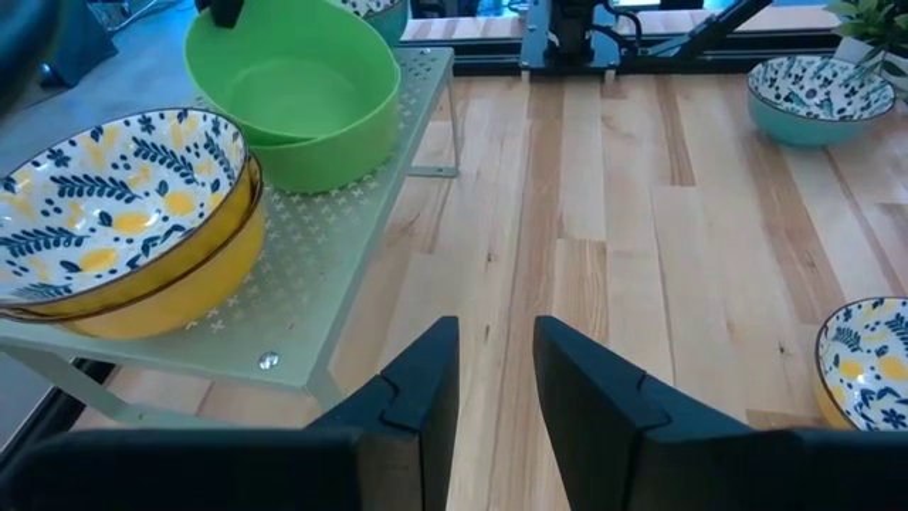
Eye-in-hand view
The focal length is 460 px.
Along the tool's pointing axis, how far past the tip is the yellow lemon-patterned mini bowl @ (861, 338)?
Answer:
6.6 in.
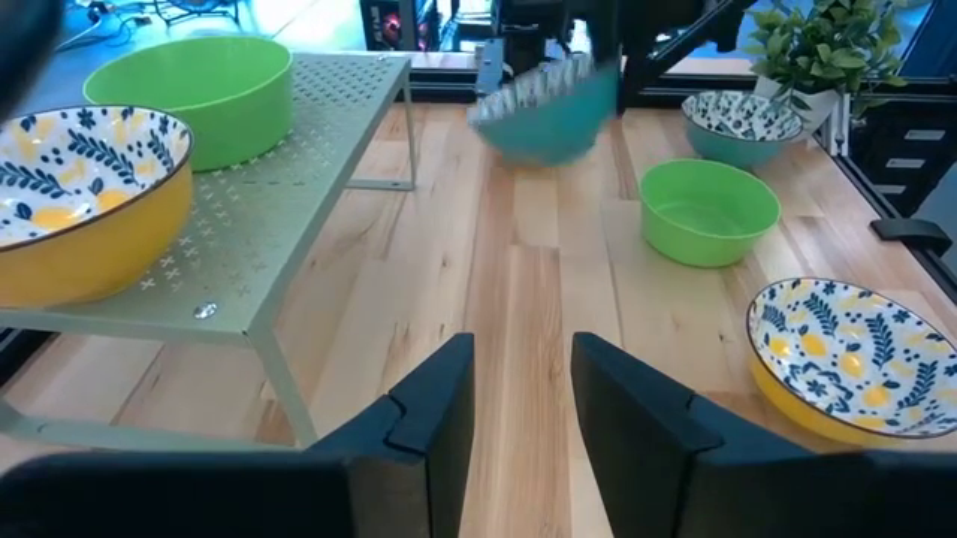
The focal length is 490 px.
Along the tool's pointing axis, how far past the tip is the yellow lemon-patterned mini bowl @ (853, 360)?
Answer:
7.8 in.
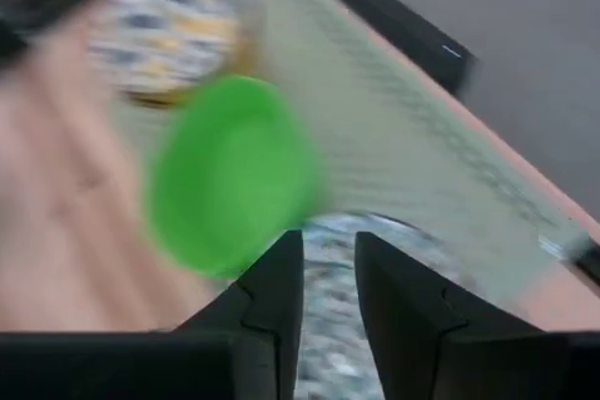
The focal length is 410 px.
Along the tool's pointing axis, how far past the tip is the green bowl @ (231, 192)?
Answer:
6.3 in.
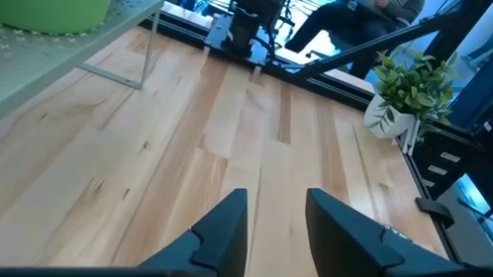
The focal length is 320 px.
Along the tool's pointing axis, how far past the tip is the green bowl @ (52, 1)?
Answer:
5.8 in.
